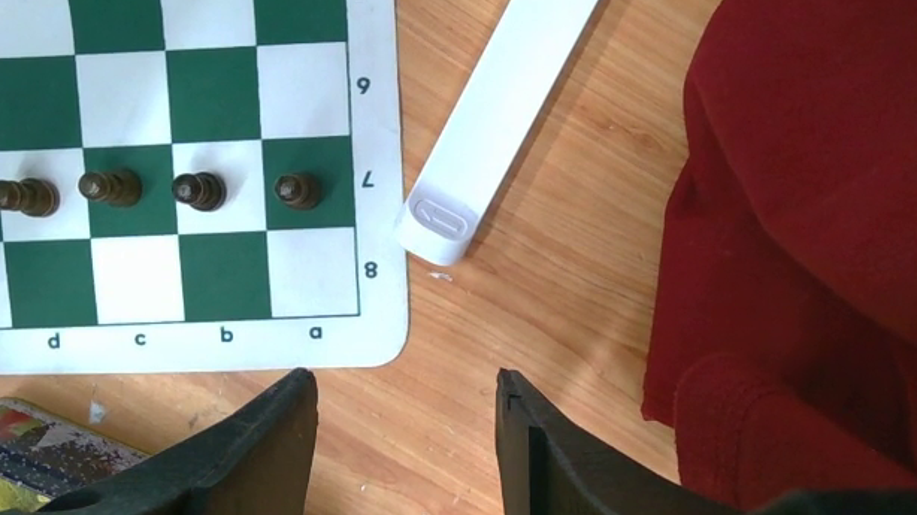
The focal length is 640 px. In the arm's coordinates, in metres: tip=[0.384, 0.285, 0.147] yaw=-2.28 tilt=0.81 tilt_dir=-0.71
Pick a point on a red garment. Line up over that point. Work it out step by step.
Red garment: at (878, 218)
Where the gripper would land: (416, 333)
Offset right in the image ~ 0.109 m
Offset up in the image ~ 0.040 m
Image right, in the arm's axes = (cos(yaw), sin(yaw)) = (cos(-2.28), sin(-2.28)) = (-0.651, -0.759)
Image up, in the arm's axes = (-sin(yaw), cos(yaw)) = (0.759, -0.651)
Move = offset right * image right + offset up * image up = 0.109 * (-0.651, -0.759) + 0.040 * (0.759, -0.651) = (-0.041, -0.109) m
New position = tip + move = (0.384, 0.285) + (-0.041, -0.109) = (0.343, 0.176) m
Distance to move = sqrt((-0.041)**2 + (-0.109)**2) = 0.116 m
Lined up already (within 0.02 m)? 0.116 >= 0.02, so no
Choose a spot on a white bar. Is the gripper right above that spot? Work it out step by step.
White bar: at (505, 97)
Where the gripper would land: (416, 333)
Offset right in the image ~ 0.033 m
Offset up in the image ~ 0.092 m
Image right, in the arm's axes = (cos(yaw), sin(yaw)) = (cos(-2.28), sin(-2.28)) = (-0.651, -0.759)
Image up, in the arm's axes = (-sin(yaw), cos(yaw)) = (0.759, -0.651)
Move = offset right * image right + offset up * image up = 0.033 * (-0.651, -0.759) + 0.092 * (0.759, -0.651) = (0.048, -0.085) m
New position = tip + move = (0.384, 0.285) + (0.048, -0.085) = (0.432, 0.200) m
Distance to move = sqrt(0.048**2 + (-0.085)**2) = 0.098 m
Lined up (within 0.02 m)? 0.098 >= 0.02, so no
